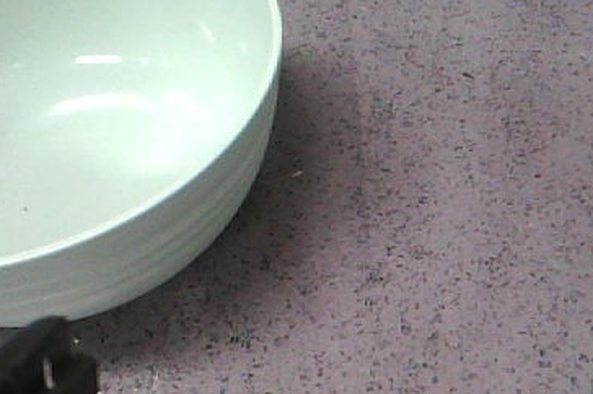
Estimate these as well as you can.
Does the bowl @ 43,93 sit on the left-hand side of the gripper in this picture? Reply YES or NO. YES
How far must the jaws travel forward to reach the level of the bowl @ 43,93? Roughly 11.0 inches
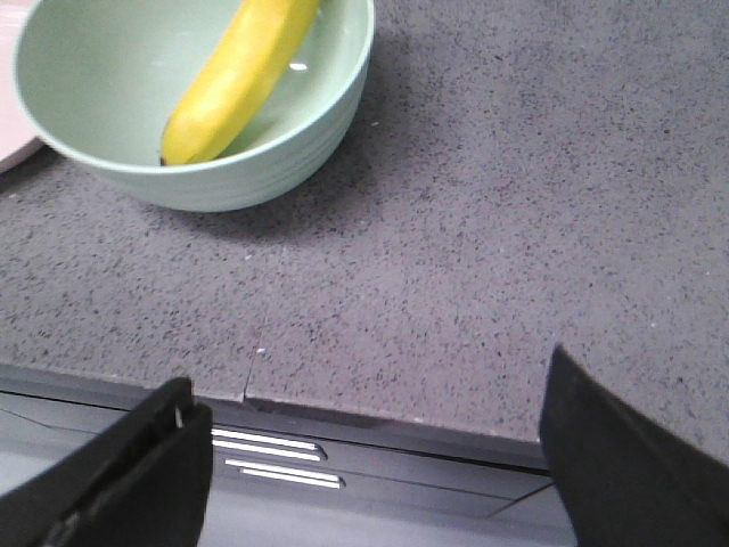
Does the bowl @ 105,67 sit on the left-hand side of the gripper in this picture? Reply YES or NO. YES
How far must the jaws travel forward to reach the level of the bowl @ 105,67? Roughly 11.1 inches
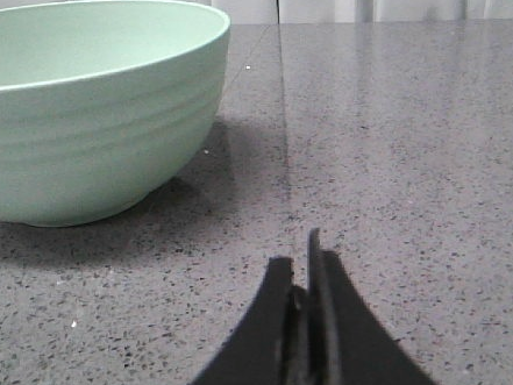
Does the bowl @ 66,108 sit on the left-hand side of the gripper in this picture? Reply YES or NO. YES
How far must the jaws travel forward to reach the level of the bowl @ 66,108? Roughly 5.1 inches
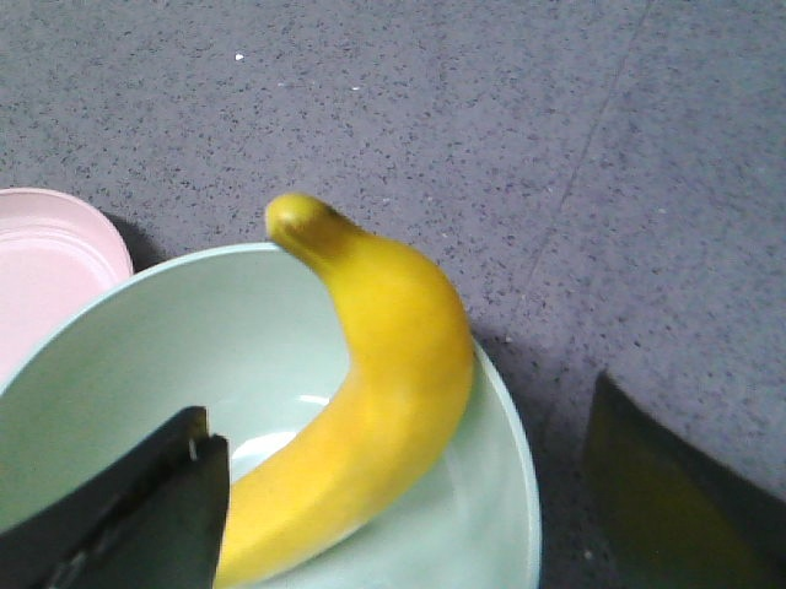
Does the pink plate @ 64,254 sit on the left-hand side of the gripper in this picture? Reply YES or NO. YES
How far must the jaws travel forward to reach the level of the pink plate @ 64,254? Roughly 9.4 inches
